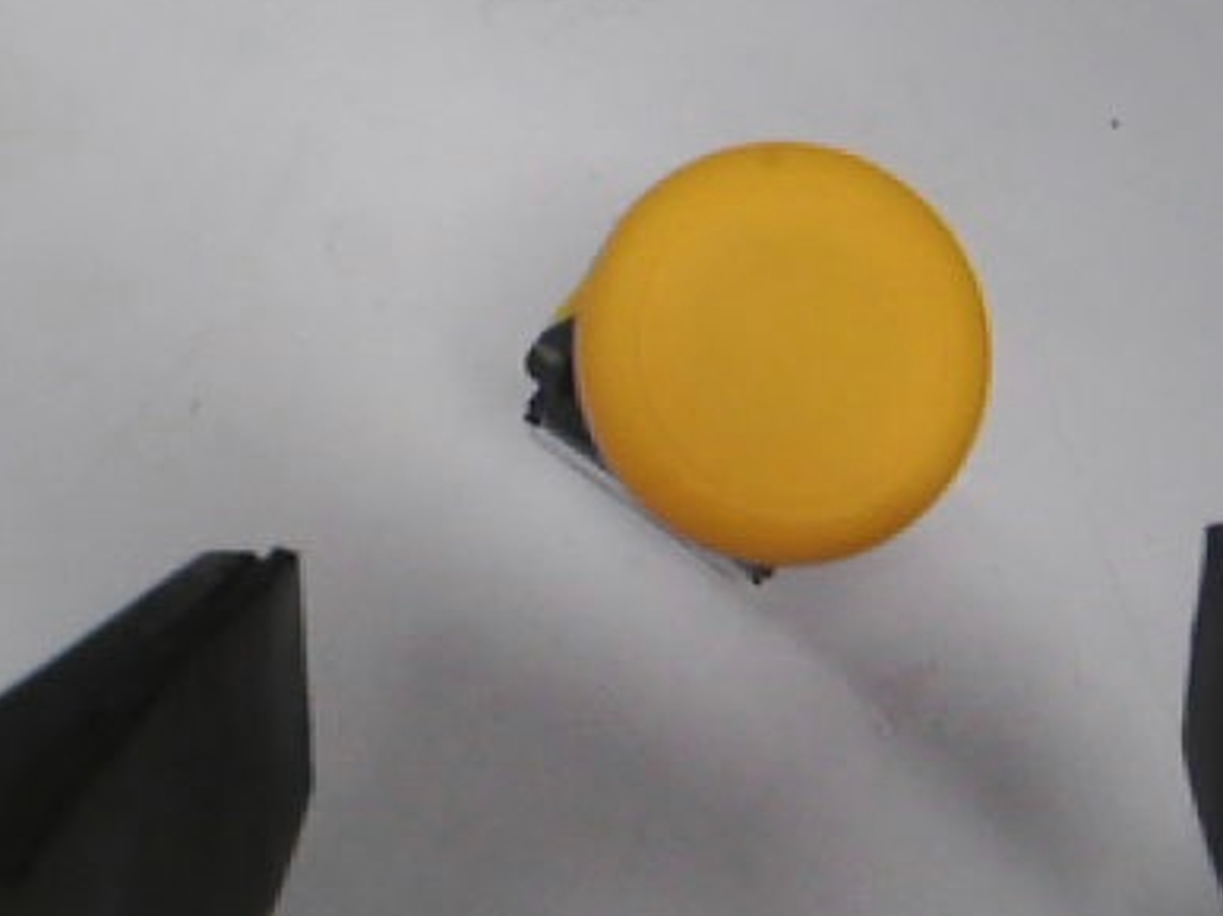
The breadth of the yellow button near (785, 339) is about 3.8 centimeters.
